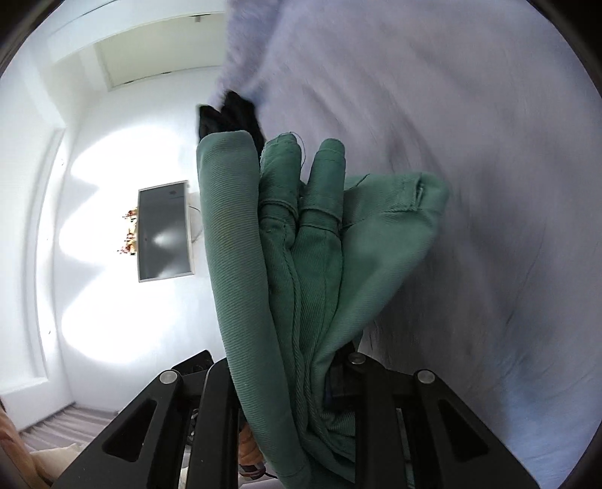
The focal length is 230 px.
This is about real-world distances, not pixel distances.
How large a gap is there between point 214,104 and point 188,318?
1258 mm

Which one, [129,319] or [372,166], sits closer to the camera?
[372,166]

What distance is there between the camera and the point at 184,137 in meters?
1.571

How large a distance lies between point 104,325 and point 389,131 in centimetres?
183.9

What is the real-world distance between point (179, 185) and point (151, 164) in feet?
1.182

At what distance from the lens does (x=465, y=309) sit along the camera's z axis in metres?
0.118

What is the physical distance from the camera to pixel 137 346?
1.207m

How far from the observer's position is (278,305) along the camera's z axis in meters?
0.082

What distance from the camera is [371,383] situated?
70 millimetres

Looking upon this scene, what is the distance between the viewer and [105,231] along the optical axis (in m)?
1.268

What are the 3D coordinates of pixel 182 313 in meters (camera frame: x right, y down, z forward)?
(-0.748, 0.373, 1.350)

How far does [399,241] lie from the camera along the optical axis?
0.291 ft

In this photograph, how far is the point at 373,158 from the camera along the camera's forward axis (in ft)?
0.643

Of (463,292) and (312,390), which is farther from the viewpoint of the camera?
(463,292)

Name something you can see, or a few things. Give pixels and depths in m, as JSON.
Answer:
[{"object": "wall-mounted television", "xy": [163, 231], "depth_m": 1.394}, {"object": "lavender bedspread", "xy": [470, 187], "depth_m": 0.107}]

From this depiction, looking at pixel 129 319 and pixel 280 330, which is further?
pixel 129 319

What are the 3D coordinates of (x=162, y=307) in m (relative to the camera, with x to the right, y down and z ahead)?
(-0.886, 0.334, 1.318)

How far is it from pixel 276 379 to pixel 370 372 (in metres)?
0.035
